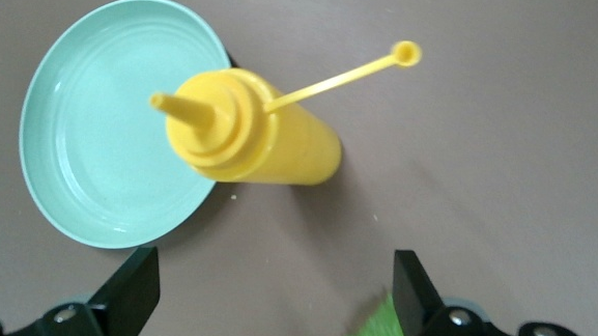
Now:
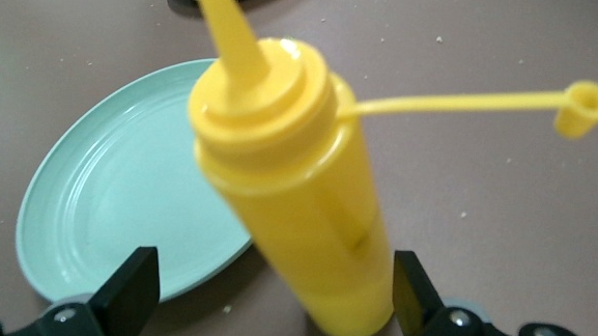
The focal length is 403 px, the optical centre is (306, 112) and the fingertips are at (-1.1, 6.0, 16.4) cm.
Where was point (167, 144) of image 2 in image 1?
[110, 99]
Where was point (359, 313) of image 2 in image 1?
[321, 169]
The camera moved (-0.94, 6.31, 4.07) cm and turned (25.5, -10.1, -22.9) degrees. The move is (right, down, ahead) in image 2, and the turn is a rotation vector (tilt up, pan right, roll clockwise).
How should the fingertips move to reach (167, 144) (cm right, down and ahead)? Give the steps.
Match in image 1: (110, 99)
Lens distortion: small
Without the rotation = (110, 99) rotated by (-25.5, 10.1, 22.9) degrees = (169, 215)
Shift in y = 215 - 144 = 71 px
Pixels from centre = 215 - 112 = 103 px
Depth = (focal length · move down - pixels from centre · move ahead) / shift = (403 · 6.31 - 103 · 4.07) / 71 = (2542.93 - 419.21) / 71 = 2123.72 / 71 = 29.9 cm
Right of the camera = (x - centre x) · depth / focal length = (167 - 306) · 29.9 / 403 = -10.3 cm
Down from the camera = (y - centre y) · depth / focal length = (144 - 112) · 29.9 / 403 = 2.4 cm
Offset = (right, down, depth) - fingertips = (-10.3, 2.4, 29.9) - (-1.1, 6.0, 16.4) = (-9.2, -3.6, 13.5) cm
Between the fingers? no
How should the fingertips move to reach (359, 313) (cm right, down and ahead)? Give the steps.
Match in image 1: (321, 169)
Lens distortion: small
Without the rotation = (321, 169) rotated by (-25.5, 10.1, 22.9) degrees = (333, 395)
Shift in y = 395 - 313 = 82 px
Pixels from centre = 395 - 112 = 283 px
Depth = (focal length · move down - pixels from centre · move ahead) / shift = (403 · 6.31 - 283 · 4.07) / 82 = (2542.93 - 1151.81) / 82 = 1391.12 / 82 = 17.0 cm
Right of the camera = (x - centre x) · depth / focal length = (359 - 306) · 17.0 / 403 = 2.2 cm
Down from the camera = (y - centre y) · depth / focal length = (313 - 112) · 17.0 / 403 = 8.5 cm
Offset = (right, down, depth) - fingertips = (2.2, 8.5, 17.0) - (-1.1, 6.0, 16.4) = (3.3, 2.5, 0.6) cm
Between the fingers? no
